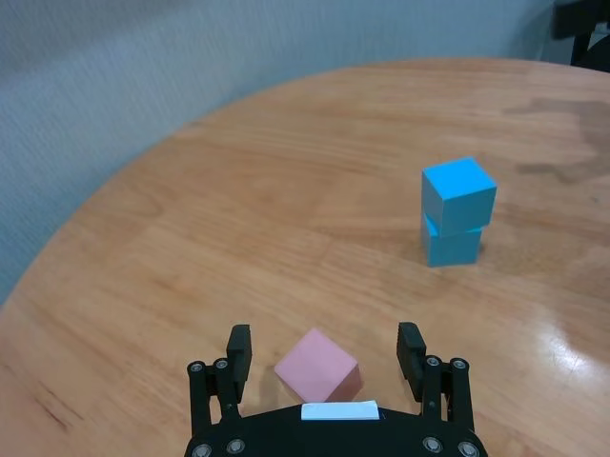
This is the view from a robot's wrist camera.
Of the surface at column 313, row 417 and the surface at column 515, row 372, the surface at column 313, row 417 is higher.
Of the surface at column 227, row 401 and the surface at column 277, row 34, the surface at column 227, row 401 is higher.
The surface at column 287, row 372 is 31 mm above the table.
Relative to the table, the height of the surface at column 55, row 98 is 89 mm.
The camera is 203 mm above the table.
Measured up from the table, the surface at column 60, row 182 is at 17 mm.
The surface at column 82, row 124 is 57 mm above the table.
